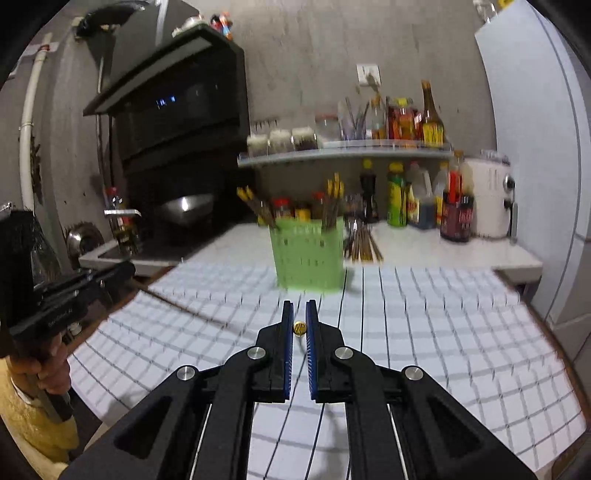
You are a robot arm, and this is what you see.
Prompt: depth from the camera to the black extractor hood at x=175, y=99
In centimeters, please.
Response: Roughly 78.0 cm.

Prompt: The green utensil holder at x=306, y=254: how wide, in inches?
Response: Somewhere near 5.3 in.

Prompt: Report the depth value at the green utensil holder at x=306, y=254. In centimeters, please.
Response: It's 42.9 cm away.

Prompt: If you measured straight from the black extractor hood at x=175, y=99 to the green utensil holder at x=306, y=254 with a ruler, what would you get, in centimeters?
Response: My estimate is 100.8 cm.

